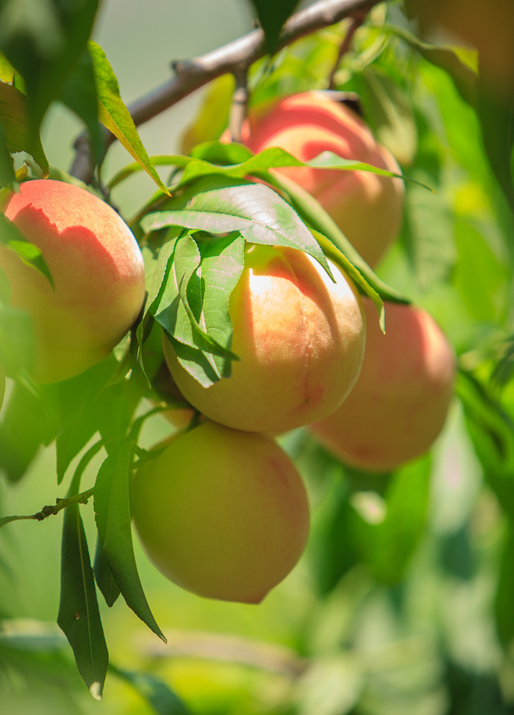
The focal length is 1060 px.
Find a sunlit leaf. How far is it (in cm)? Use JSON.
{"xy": [118, 112], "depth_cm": 36.4}
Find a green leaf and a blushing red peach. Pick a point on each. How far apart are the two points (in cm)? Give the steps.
Green leaf: pixel (82, 600), depth ≈ 38.1 cm
Blushing red peach: pixel (282, 344), depth ≈ 37.7 cm
Offset across the image ≈ 11.7 cm
Depth offset = 38.1 − 37.7 = 0.4 cm
Distance = √(offset across the image² + depth offset²) = √(11.7² + 0.4²) = 11.7 cm
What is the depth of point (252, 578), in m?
0.41
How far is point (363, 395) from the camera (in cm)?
49.6
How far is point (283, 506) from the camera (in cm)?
41.2
